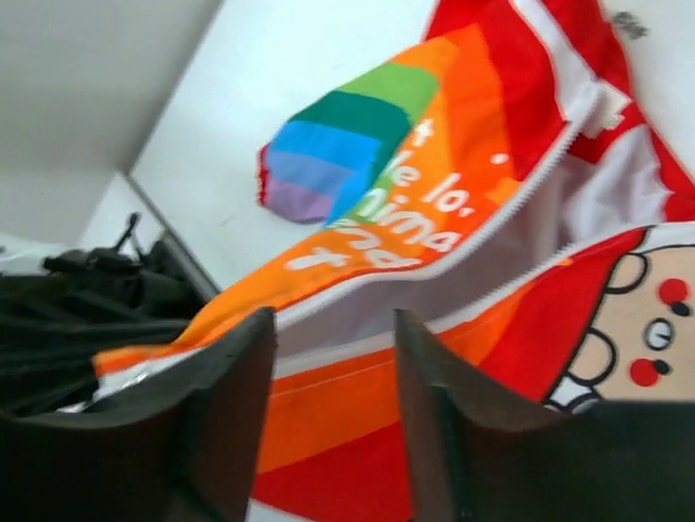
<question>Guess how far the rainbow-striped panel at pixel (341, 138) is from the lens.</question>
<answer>Around 43.2 centimetres.</answer>
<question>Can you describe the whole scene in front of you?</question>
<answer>A brightly coloured cloth item, which looks like a zip-up garment, lies open on a white surface, with rainbow stripes, white lettering and part of a cartoon face on it. Two dark gripper fingers reach in from the bottom edge, and a blurry black mechanism at the left appears to be holding one end of the cloth.</answer>
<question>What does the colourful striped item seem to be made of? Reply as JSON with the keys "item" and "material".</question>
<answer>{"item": "colourful striped item", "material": "fabric"}</answer>
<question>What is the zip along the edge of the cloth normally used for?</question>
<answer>It is used to join the two edges together and open them again.</answer>
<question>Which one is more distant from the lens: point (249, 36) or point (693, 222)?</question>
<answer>Point (249, 36).</answer>
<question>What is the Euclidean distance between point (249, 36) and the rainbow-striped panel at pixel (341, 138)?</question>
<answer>Around 29.9 centimetres.</answer>
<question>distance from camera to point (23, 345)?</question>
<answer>Around 17.3 centimetres.</answer>
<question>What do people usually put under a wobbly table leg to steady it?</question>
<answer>A folded piece of paper or card</answer>
